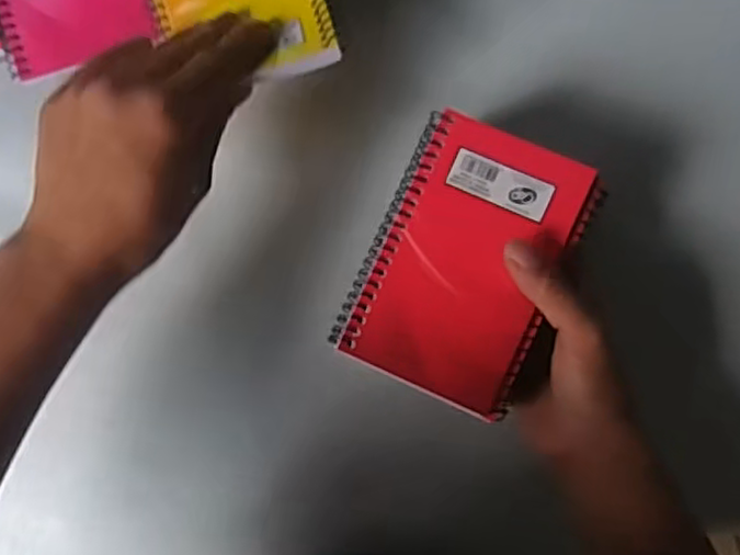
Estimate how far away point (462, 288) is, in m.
0.354
